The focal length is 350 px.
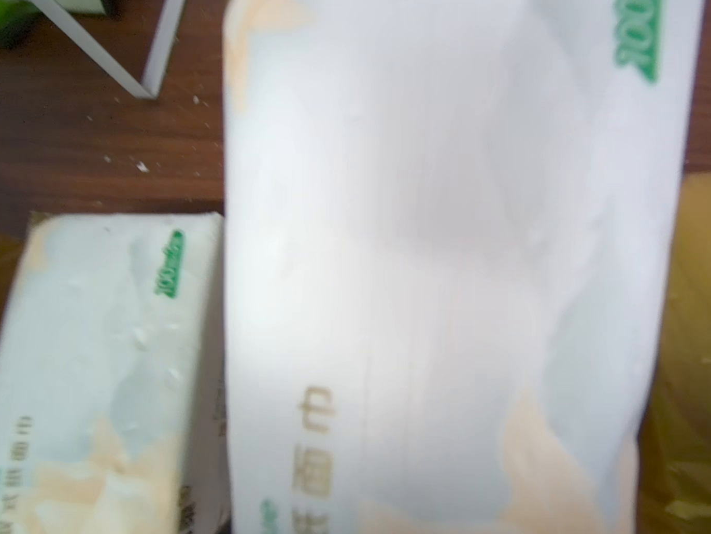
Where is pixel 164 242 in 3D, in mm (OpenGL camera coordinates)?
(-83, 10, -170)

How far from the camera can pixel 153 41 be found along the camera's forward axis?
29.2cm

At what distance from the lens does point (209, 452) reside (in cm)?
15.5

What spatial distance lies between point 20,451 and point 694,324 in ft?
0.836

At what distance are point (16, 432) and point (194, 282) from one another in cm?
8.1

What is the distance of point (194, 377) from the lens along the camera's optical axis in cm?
15.3

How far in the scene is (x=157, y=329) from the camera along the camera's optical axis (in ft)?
0.524

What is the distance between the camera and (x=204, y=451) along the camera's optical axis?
0.153 m

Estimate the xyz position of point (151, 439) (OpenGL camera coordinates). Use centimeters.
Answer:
(-7.8, -6.3, -14.6)

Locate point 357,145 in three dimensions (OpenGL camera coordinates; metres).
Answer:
(0.001, 0.018, -0.057)

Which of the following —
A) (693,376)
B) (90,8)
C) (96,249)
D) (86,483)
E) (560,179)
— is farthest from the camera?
(90,8)

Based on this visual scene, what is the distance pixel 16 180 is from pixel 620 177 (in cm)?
35.9

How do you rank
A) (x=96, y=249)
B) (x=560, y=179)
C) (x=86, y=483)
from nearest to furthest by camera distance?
(x=560, y=179)
(x=86, y=483)
(x=96, y=249)

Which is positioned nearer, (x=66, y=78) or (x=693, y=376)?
(x=693, y=376)

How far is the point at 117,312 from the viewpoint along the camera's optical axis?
6.44 inches

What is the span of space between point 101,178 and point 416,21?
281 millimetres

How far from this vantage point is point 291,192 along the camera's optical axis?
2.36 inches

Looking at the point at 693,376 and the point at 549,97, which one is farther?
the point at 693,376

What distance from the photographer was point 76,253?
173 millimetres

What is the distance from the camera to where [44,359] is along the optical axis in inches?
6.33

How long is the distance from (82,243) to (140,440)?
0.281 ft

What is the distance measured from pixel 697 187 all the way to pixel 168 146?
1.007 feet
